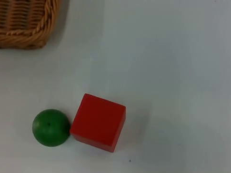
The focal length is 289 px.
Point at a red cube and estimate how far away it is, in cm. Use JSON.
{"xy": [98, 122], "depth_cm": 32.0}
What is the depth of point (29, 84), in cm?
38.5
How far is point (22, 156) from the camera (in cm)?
35.9
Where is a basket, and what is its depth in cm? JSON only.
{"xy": [11, 24], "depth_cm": 39.4}
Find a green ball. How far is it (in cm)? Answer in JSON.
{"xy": [51, 127], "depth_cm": 32.7}
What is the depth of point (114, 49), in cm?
39.9
